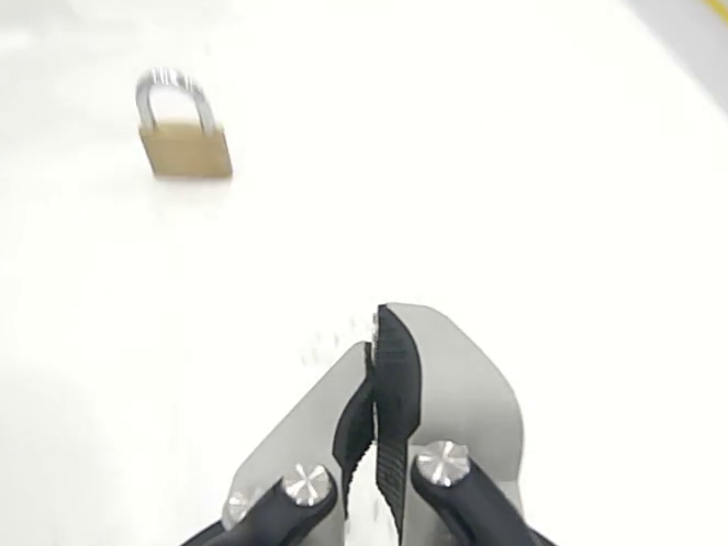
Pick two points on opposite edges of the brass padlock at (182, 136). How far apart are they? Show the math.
Real size ≈ 5.8 cm
Opposite edges: (169, 70), (191, 177)
Size in the image = √((191 - 169)² + (177 - 70)²) = 109 px
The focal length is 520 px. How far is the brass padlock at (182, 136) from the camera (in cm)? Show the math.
Depth = focal length × real size / size in the image = 520 × 5.8 / 109 = 27.7 cm
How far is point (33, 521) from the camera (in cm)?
20.1
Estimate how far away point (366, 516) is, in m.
0.201
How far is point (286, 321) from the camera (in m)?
0.247
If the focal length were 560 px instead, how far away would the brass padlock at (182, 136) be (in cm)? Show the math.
Depth = focal length × real size / size in the image = 560 × 5.8 / 109 = 29.8 cm
